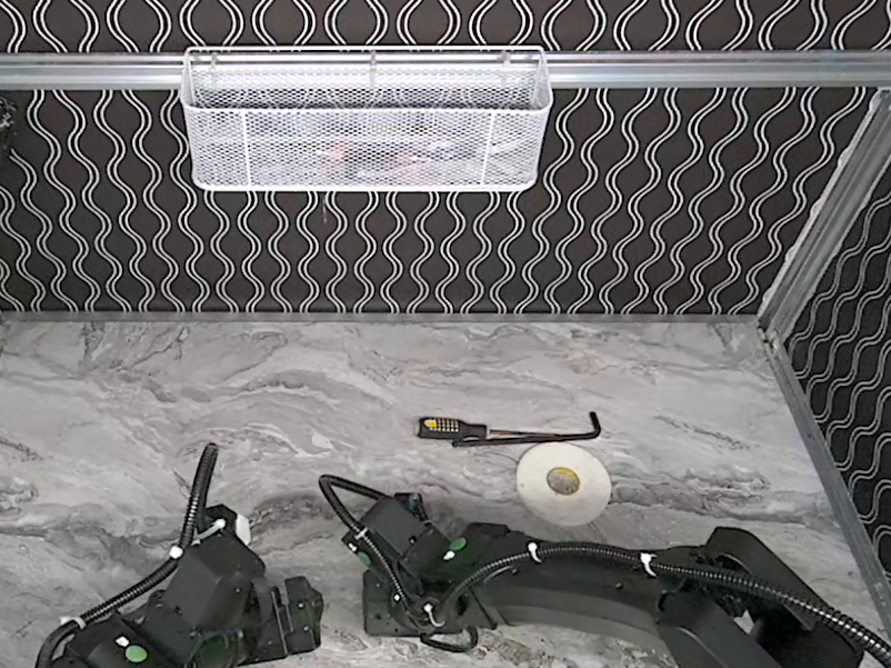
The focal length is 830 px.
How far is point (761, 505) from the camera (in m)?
1.026
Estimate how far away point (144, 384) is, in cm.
114.5
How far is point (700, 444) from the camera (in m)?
1.088
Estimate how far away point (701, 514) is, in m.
1.023
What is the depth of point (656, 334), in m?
1.209
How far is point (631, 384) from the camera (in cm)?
115.3
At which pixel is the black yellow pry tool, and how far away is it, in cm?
(457, 431), 106.9 cm
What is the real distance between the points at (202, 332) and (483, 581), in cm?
69.5
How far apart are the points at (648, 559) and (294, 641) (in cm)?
34.3
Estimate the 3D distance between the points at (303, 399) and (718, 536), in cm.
66.8
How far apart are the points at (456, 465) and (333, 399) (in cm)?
19.1
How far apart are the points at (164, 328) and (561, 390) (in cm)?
57.3
